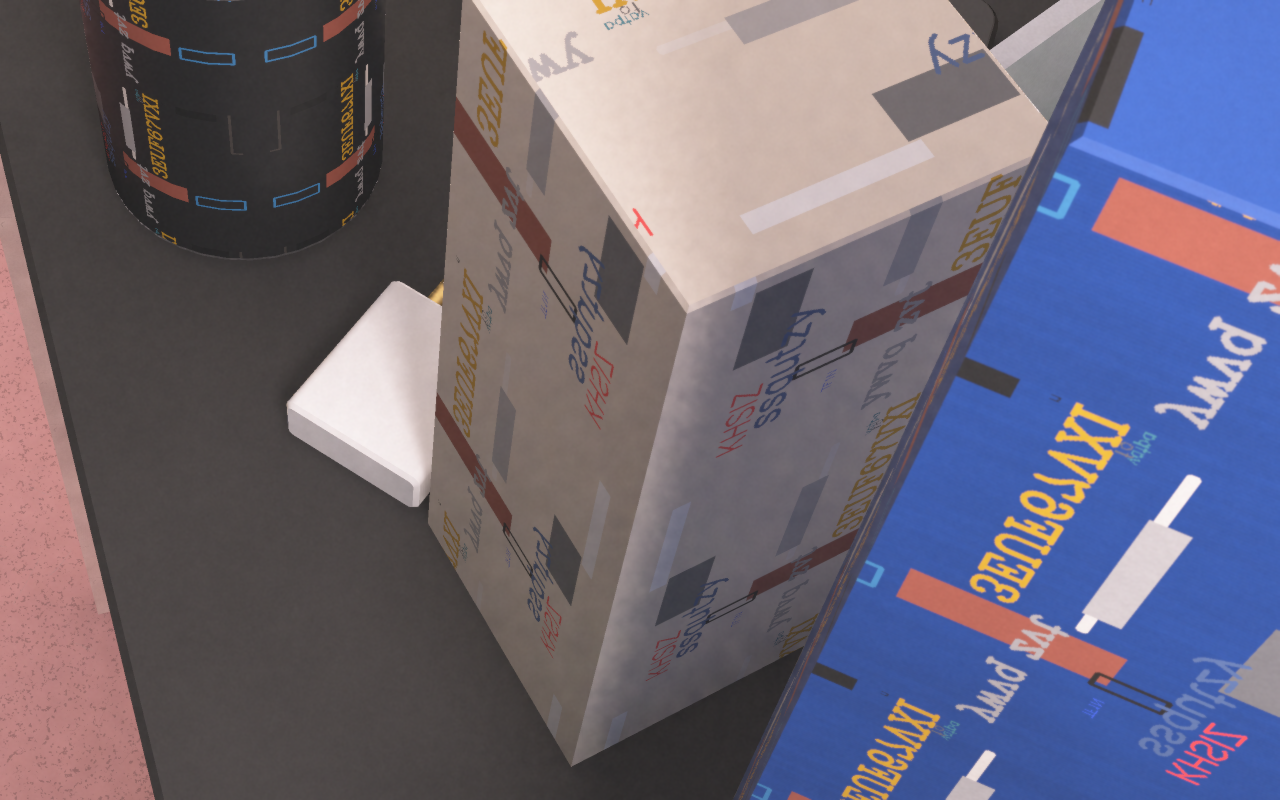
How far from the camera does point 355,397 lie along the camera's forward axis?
50.2cm

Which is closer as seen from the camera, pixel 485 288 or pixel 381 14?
pixel 485 288

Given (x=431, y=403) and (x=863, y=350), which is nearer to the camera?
(x=863, y=350)

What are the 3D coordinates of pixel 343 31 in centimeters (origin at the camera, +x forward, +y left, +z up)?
(47.5, 7.0, 8.7)

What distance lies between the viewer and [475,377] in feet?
1.373

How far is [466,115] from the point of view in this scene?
360 millimetres

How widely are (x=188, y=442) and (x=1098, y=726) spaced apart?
31.2 cm

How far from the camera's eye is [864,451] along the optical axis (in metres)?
0.404

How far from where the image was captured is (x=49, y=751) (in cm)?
126.0

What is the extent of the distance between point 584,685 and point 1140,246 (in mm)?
277

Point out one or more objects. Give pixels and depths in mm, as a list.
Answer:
- plug (379,394): 504 mm

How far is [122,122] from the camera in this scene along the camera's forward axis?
0.499 metres

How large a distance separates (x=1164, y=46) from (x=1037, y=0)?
18.10 inches

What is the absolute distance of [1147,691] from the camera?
237mm

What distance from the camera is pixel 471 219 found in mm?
380

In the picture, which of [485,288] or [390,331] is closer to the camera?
[485,288]

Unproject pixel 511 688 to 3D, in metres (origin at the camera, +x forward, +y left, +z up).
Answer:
(0.484, 0.031, -0.069)

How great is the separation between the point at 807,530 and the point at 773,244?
122 millimetres
